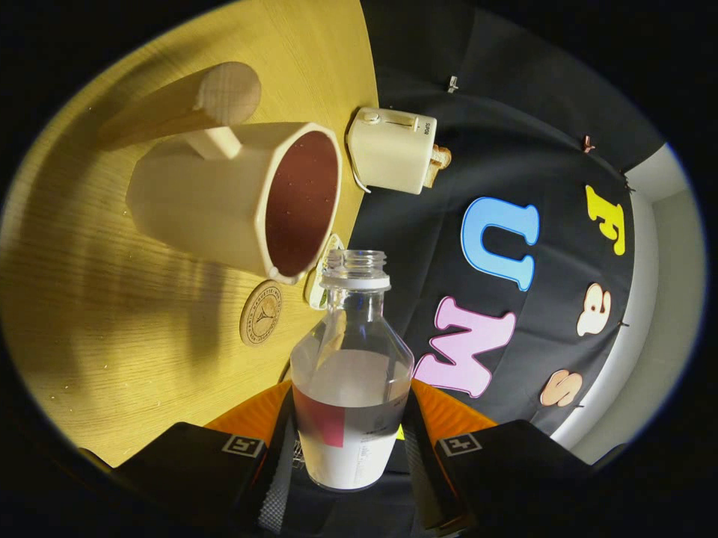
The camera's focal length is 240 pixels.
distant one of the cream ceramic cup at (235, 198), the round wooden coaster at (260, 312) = the round wooden coaster
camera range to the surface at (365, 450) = 3.7 inches
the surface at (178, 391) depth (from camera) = 5.4 inches
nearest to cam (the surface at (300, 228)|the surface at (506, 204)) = the surface at (300, 228)
